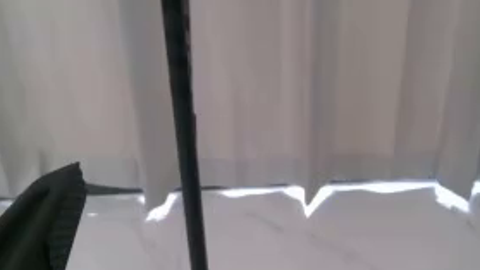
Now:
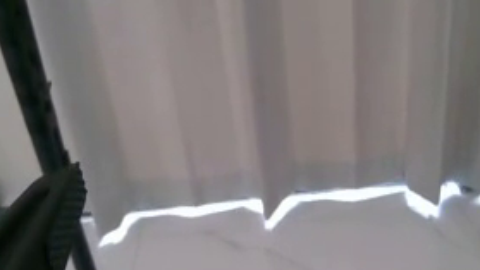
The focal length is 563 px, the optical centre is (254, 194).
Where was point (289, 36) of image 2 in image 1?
[347, 31]
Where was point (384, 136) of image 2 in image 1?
[423, 133]
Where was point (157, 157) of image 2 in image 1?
[207, 138]
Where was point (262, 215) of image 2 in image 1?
[302, 201]
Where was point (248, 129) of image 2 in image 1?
[299, 117]
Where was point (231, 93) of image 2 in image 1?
[286, 81]
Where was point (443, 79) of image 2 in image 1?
out of view
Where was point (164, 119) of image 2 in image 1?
[218, 102]
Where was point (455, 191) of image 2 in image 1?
out of view
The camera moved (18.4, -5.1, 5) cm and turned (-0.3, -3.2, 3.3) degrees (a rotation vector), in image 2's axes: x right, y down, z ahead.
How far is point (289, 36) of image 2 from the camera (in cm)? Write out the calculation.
Match in image 1: (347, 31)
Lens distortion: small
Corrected for the turn = (347, 31) rotated by (0.3, 3.2, -3.3) degrees = (370, 20)
Parallax in x = 370 - 289 = 81 px
Pixels from centre = 370 - 254 = 116 px
Depth = (focal length · move right - pixels from centre · move ahead) / parallax = (563 · 18.4 - 116 · 5) / 81 = (10359.2 - 580) / 81 = 9779.2 / 81 = 120.7 cm
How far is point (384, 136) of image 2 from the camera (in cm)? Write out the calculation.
Match in image 1: (423, 133)
Lens distortion: small
Corrected for the turn = (423, 133) rotated by (0.3, 3.2, -3.3) degrees = (454, 118)
Parallax in x = 454 - 384 = 70 px
Pixels from centre = 454 - 254 = 200 px
Depth = (focal length · move right - pixels from centre · move ahead) / parallax = (563 · 18.4 - 200 · 5) / 70 = (10359.2 - 1000) / 70 = 9359.2 / 70 = 133.7 cm
